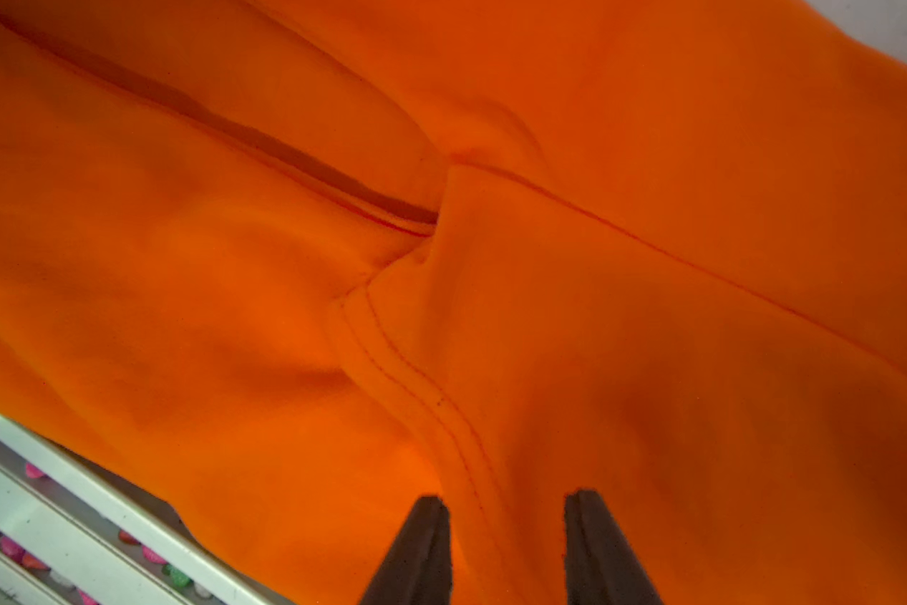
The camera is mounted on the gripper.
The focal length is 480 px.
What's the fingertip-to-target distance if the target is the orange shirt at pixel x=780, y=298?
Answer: Roughly 9.5 cm
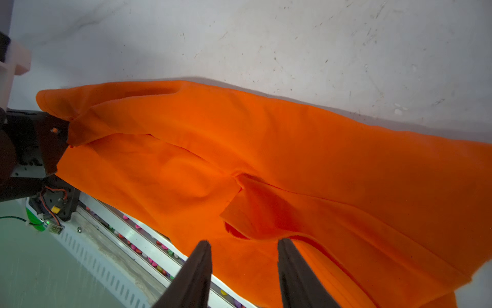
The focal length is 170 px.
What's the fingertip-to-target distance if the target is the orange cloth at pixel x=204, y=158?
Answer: Roughly 12.1 cm
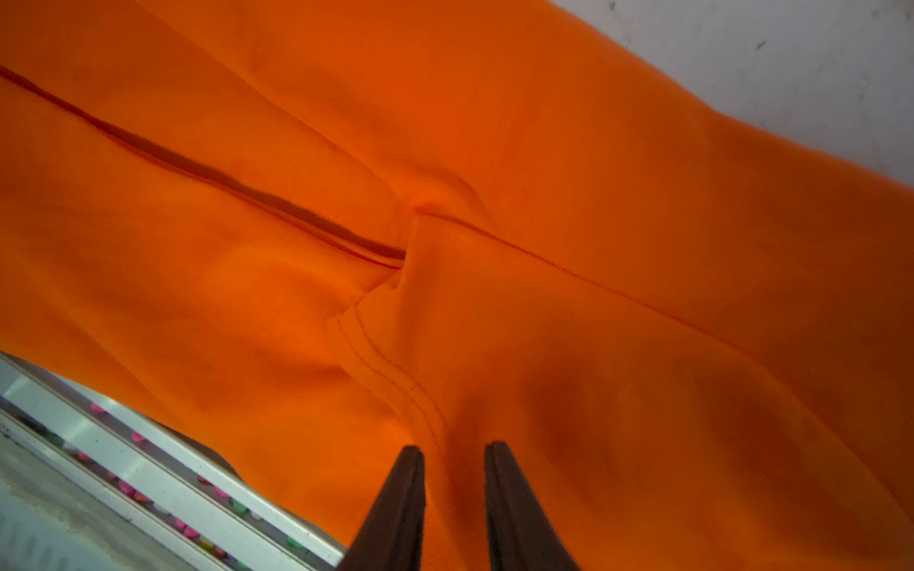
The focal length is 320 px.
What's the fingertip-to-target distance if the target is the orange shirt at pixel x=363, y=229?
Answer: Roughly 8.4 cm
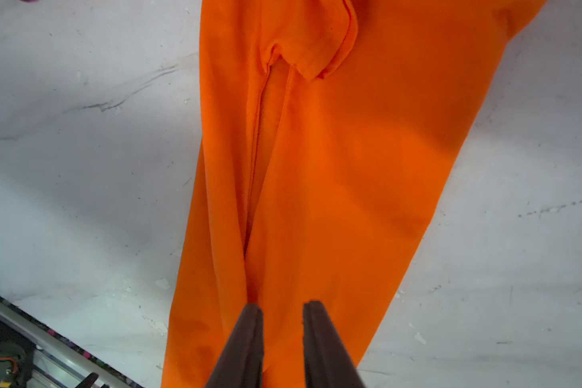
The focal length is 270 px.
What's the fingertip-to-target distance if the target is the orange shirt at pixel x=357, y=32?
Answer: Roughly 15.4 cm
